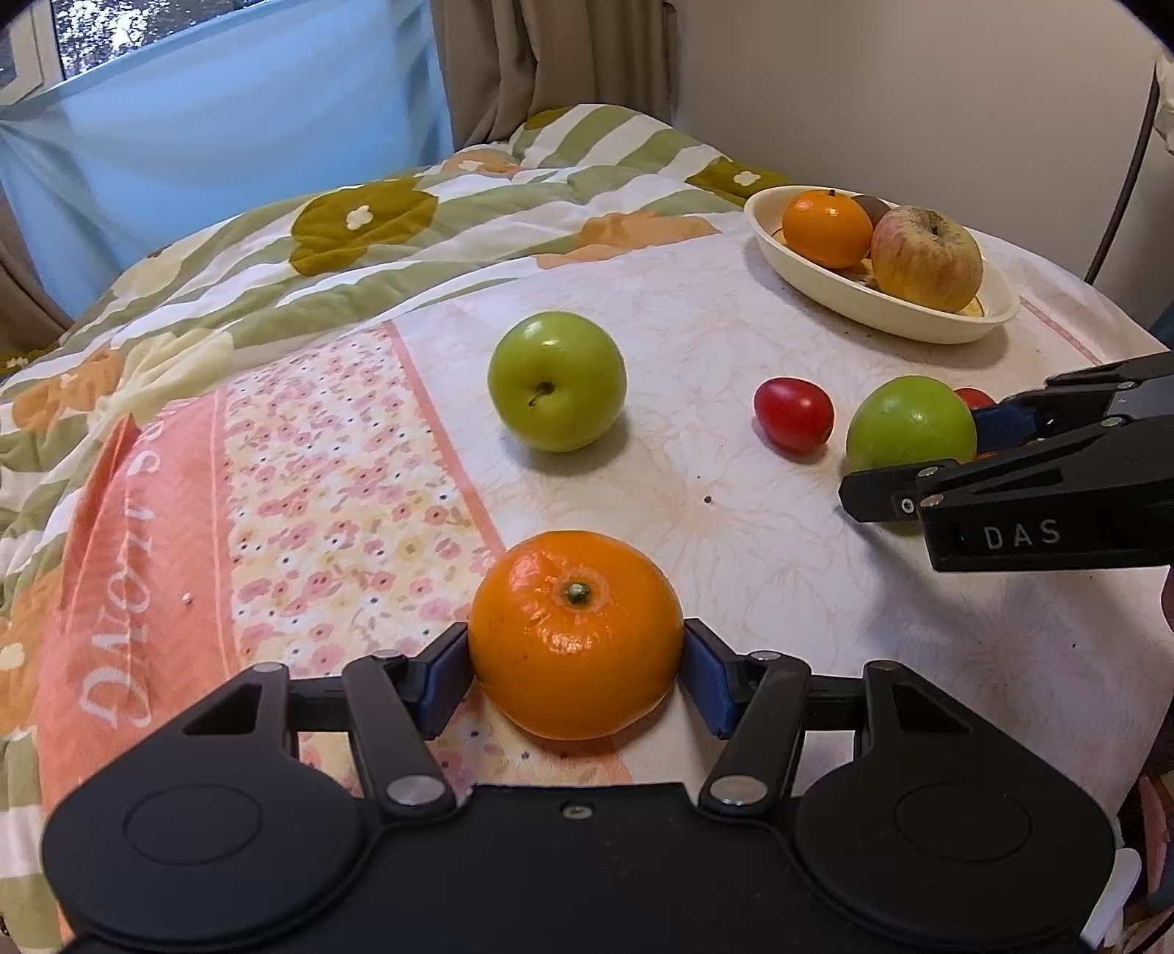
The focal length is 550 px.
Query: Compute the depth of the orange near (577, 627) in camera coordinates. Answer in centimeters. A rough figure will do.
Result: 13 centimeters from the camera.
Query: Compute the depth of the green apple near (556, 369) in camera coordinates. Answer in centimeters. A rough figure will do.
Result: 19 centimeters from the camera.
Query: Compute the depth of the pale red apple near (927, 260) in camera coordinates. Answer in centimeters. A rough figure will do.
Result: 24 centimeters from the camera.
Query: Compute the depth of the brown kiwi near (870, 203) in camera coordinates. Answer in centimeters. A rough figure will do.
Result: 32 centimeters from the camera.
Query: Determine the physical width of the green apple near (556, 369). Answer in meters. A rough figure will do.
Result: It measures about 0.05 meters.
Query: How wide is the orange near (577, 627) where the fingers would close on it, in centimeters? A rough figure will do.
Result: 6 centimeters or so.
